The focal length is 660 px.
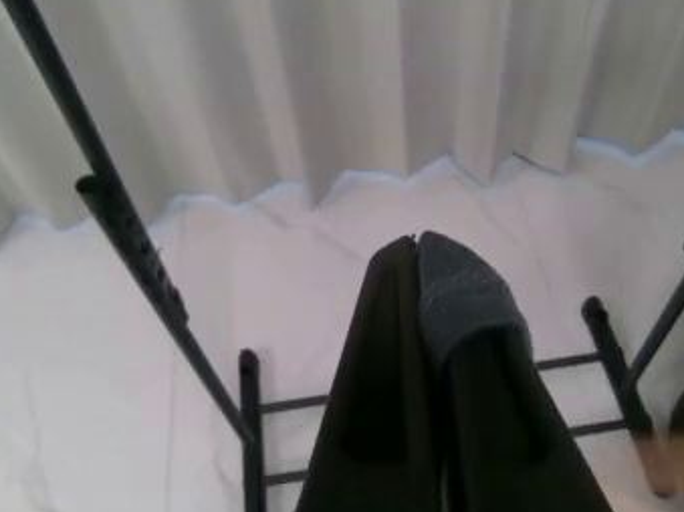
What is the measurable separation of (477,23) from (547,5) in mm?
135

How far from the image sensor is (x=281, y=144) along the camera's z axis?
1462mm

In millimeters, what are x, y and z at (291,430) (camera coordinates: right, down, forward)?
(-94, 333, 1244)

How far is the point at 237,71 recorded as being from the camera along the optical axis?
1316mm

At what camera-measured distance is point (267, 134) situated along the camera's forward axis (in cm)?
146.8

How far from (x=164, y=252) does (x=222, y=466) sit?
53.7 centimetres

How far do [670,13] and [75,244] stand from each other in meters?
1.364

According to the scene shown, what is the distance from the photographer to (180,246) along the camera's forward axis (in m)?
1.532

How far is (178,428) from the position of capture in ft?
4.164

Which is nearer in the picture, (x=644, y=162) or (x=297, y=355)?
(x=297, y=355)

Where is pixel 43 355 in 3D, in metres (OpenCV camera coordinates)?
(-0.623, 0.210, 1.386)

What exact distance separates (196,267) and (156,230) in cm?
14.9

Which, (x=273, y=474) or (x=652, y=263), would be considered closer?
(x=273, y=474)

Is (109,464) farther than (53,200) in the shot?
No

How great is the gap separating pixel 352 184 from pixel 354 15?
1.452ft

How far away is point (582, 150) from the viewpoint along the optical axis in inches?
62.79

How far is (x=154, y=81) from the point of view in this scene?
1322 millimetres

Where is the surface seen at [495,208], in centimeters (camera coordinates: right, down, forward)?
(35.8, -10.9, 152.1)

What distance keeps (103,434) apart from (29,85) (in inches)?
27.28

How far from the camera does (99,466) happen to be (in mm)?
1238

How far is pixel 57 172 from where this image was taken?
1.479 meters
